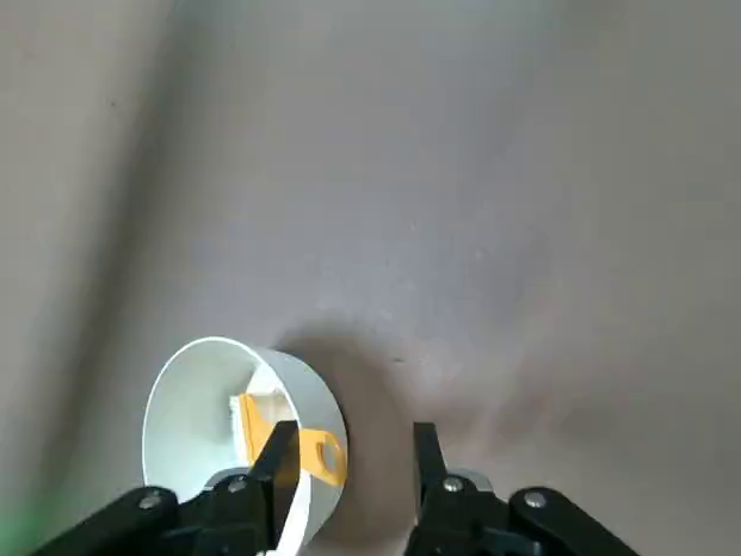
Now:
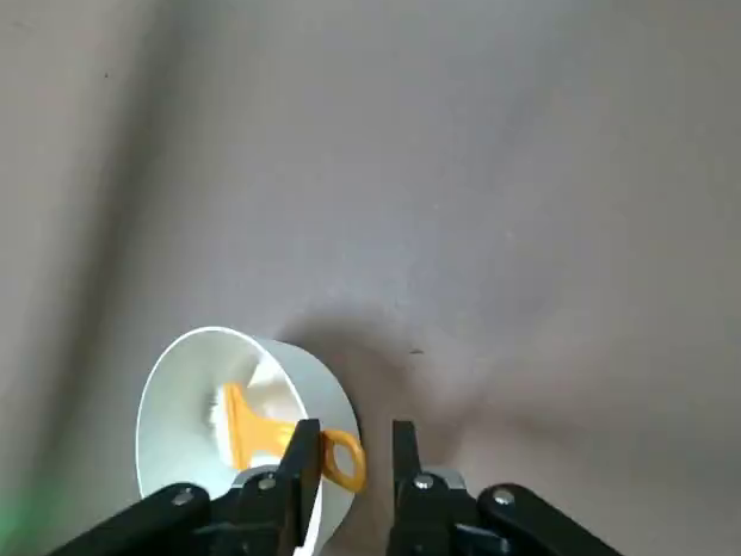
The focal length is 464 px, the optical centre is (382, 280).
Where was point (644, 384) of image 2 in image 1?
[595, 381]
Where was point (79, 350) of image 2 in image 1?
[84, 364]
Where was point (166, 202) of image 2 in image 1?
[167, 223]
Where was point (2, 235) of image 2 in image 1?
[8, 256]
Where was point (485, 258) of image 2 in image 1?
[457, 272]
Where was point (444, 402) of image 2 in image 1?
[424, 402]
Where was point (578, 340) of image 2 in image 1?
[538, 344]
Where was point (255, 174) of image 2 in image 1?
[250, 198]
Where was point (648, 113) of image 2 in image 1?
[592, 145]
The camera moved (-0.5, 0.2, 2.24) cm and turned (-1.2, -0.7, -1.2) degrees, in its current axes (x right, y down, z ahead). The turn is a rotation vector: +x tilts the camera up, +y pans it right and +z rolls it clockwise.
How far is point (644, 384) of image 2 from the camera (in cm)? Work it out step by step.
In image 1: (595, 381)
Lens distortion: small
Without the rotation = (595, 381) rotated by (1.2, 0.7, 1.2) degrees = (599, 376)
Shift in x = 599 - 644 = -45 px
Pixels from centre = 599 - 382 = 217 px
Depth = (focal length * move right - pixels from centre * move ahead) / shift = (464 * (-0.5) - 217 * 2.24) / (-45) = (-232 - 486.08) / (-45) = -718.08 / (-45) = 16.0 cm
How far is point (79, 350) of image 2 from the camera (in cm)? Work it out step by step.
In image 1: (84, 364)
Lens distortion: small
Without the rotation = (84, 364) rotated by (1.2, 0.7, 1.2) degrees = (91, 347)
Shift in x = 91 - 79 = 12 px
Pixels from centre = 91 - 382 = -291 px
Depth = (focal length * move right - pixels from centre * move ahead) / shift = (464 * (-0.5) - (-291) * 2.24) / 12 = (-232 - (-651.84)) / 12 = 419.84 / 12 = 35.0 cm
